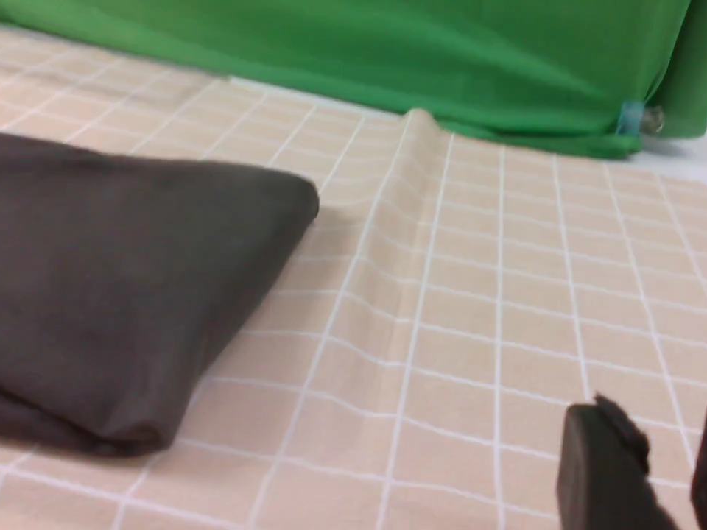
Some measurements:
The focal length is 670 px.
Input: Of the two, the surface at (653, 231) and the surface at (276, 40), which is closest to the camera?
1: the surface at (276, 40)
2: the surface at (653, 231)
Output: 2
Input: I'd like the distance from the camera to the surface at (399, 313).
1: 38.9cm
2: 16.5cm
3: 25.4cm
Output: 1
Input: Range to the surface at (463, 432)?
1: 31.7cm
2: 15.0cm
Output: 1
